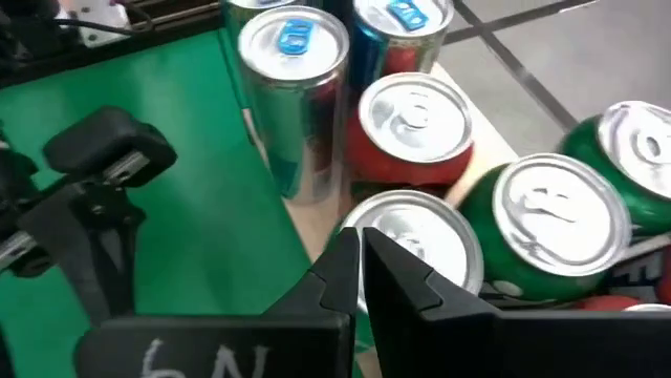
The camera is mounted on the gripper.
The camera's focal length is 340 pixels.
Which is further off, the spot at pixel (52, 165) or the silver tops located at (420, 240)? spot at pixel (52, 165)
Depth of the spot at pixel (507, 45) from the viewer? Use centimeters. 160
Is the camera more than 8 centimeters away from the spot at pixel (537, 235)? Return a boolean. True
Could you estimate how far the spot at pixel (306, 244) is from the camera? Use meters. 0.26
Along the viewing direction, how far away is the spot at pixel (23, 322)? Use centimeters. 26
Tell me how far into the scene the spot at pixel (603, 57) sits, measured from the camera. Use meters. 1.59
